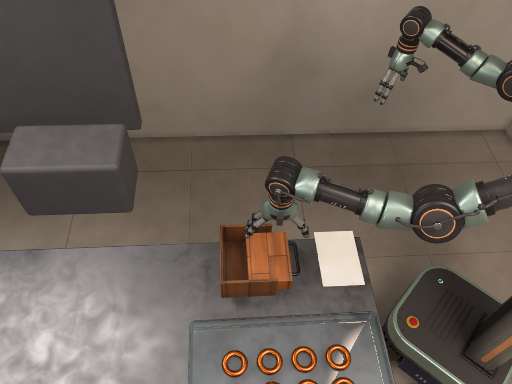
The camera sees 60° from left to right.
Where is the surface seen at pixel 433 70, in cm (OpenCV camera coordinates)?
(95.5, -65.4, 237.5)

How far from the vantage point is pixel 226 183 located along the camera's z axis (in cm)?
244.9

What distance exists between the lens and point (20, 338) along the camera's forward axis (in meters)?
1.123

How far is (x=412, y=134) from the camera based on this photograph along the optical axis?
107.65 inches

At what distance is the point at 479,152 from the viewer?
2.659 m

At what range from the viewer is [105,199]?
1297mm

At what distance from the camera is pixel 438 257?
7.236 feet

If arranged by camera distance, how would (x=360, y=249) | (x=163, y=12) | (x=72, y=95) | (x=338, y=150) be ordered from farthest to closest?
(x=338, y=150)
(x=163, y=12)
(x=72, y=95)
(x=360, y=249)

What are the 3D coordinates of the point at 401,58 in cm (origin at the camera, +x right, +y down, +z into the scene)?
(43.1, -39.6, 130.8)

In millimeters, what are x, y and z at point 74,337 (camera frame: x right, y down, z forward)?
(-464, 372, 1129)

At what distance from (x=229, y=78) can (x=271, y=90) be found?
243mm

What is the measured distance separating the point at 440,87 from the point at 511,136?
64.4 centimetres

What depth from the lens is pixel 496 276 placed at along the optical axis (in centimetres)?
215.1

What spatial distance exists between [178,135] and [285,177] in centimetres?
183.0

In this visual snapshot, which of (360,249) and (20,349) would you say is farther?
(360,249)

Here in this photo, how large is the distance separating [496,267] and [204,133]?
67.89 inches

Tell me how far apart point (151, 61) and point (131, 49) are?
111mm

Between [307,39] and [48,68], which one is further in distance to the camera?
[307,39]

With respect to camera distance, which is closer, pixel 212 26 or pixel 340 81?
pixel 212 26

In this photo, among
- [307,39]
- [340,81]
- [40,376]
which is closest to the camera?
[40,376]

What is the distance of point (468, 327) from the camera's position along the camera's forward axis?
1.729 meters

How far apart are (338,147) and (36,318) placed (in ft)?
6.330

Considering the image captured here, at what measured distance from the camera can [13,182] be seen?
3.971 feet
